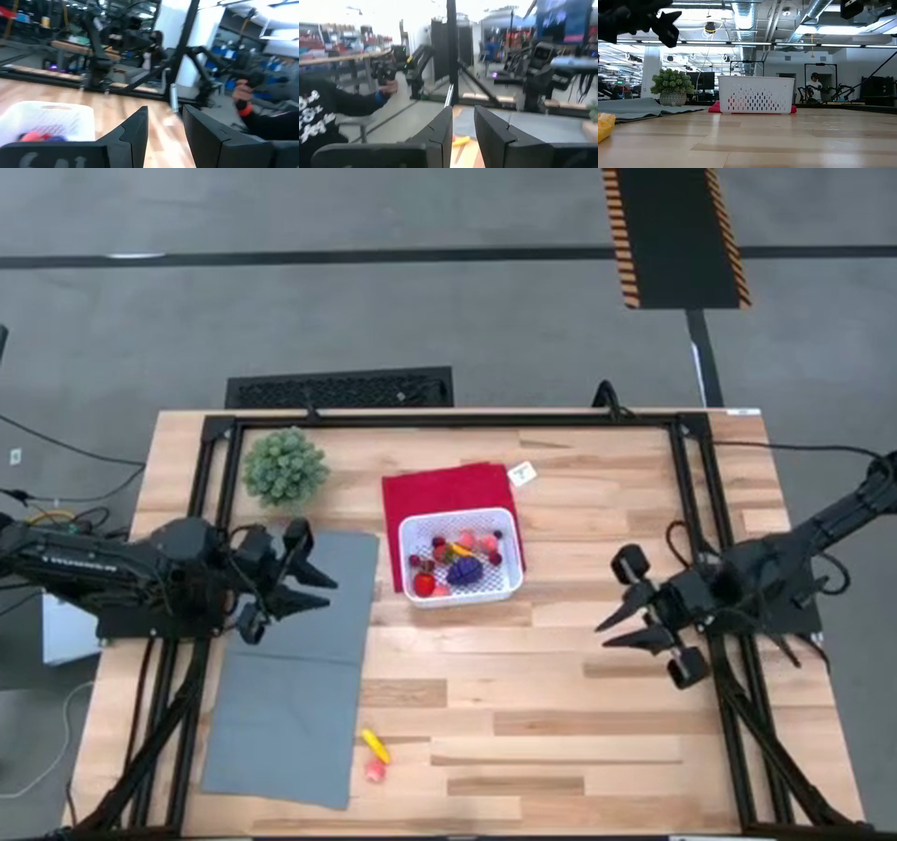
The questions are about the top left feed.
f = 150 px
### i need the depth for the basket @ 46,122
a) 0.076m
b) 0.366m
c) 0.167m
b)

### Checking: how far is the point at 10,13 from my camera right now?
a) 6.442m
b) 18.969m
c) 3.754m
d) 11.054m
c)

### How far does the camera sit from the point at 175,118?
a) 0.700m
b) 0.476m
a)

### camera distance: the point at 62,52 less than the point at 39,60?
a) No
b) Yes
b)

